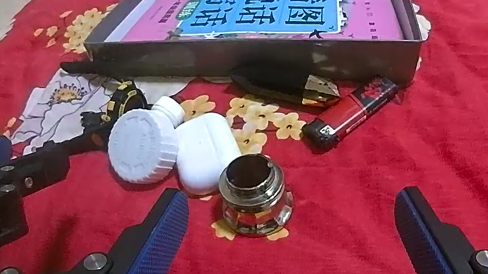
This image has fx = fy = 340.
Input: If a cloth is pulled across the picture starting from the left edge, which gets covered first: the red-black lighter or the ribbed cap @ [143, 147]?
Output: The ribbed cap.
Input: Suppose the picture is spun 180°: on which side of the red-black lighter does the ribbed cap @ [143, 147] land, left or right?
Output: Right.
